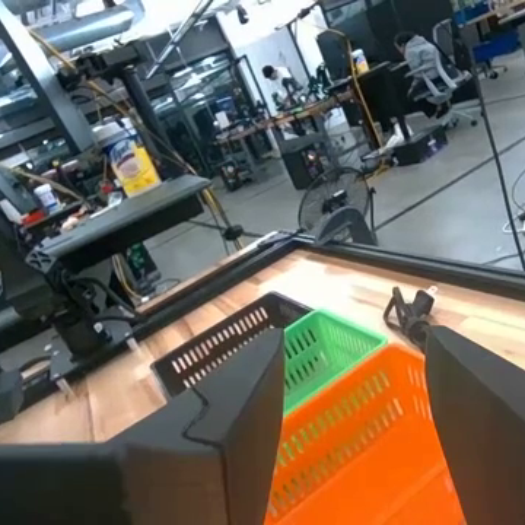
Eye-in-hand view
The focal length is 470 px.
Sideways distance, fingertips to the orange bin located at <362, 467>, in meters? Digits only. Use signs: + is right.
+0.022
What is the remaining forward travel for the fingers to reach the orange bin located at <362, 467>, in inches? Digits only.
6.1
